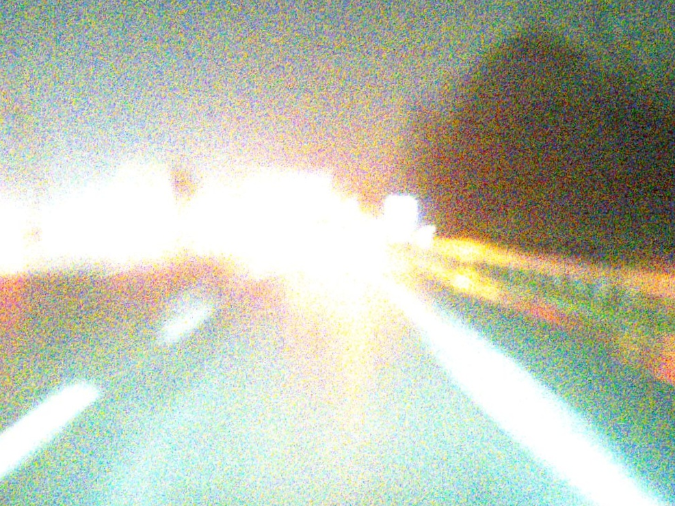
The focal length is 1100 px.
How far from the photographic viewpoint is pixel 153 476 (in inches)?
262

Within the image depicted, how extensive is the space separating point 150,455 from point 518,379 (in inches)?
177

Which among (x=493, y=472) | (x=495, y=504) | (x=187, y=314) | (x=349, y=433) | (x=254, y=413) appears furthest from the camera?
(x=187, y=314)

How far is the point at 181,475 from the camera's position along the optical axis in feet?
21.8

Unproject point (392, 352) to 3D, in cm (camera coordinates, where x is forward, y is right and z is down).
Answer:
(1258, 63, 108)

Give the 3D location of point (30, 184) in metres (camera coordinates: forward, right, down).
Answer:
(63.32, -17.65, -3.73)

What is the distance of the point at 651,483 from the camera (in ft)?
21.2

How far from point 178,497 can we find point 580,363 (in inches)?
275

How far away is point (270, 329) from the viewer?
15199 millimetres

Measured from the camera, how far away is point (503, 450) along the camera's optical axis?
7.47 meters

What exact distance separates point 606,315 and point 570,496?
40.3 ft

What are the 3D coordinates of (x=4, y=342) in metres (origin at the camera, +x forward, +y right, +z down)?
(13.76, -4.14, 1.06)

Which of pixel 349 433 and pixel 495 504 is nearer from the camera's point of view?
pixel 495 504

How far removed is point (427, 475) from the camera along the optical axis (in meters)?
6.78

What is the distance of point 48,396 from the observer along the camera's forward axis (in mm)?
9519

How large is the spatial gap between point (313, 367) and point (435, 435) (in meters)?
3.73

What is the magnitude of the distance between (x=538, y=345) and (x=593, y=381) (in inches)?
125

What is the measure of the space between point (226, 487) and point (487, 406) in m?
3.54

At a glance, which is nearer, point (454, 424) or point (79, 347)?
point (454, 424)

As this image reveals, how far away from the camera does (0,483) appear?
658 centimetres

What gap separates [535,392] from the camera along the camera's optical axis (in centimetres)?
975

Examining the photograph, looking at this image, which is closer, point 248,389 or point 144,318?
point 248,389

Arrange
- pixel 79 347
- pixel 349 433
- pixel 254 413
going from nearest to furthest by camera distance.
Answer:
1. pixel 349 433
2. pixel 254 413
3. pixel 79 347
